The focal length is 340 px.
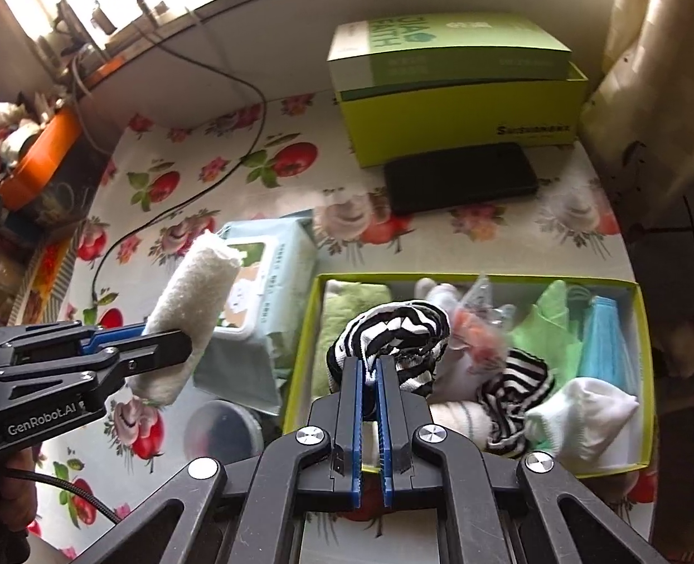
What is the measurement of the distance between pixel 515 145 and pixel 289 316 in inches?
12.25

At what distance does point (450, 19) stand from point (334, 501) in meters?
0.44

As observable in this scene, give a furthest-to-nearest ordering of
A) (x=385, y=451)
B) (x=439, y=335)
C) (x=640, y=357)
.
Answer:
(x=640, y=357), (x=439, y=335), (x=385, y=451)

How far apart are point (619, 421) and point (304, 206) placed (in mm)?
370

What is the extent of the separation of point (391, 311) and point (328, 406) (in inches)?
2.52

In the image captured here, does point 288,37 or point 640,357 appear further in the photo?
point 288,37

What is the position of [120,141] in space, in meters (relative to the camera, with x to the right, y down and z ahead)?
(-0.421, -0.255, 0.493)

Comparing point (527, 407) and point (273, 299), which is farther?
point (273, 299)

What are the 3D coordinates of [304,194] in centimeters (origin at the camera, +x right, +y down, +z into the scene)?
(-5.1, -10.5, 40.1)

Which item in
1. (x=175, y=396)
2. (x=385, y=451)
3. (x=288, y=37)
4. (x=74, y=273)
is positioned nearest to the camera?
(x=385, y=451)

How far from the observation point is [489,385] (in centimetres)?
23.2

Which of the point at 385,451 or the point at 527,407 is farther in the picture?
the point at 527,407

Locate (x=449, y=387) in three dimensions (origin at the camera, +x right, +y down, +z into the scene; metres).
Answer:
(0.073, 0.077, 0.233)

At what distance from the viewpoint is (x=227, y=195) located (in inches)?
17.42

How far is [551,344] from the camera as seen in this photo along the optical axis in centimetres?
21.5

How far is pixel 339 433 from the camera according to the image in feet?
0.28

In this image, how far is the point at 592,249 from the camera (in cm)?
27.0

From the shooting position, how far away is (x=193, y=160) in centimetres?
51.9

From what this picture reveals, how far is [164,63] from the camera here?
1.415 ft

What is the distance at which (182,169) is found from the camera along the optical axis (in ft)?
1.69

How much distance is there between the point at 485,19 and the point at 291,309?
0.39 meters

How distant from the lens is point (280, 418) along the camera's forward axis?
262mm

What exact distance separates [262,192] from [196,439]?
1.006 ft
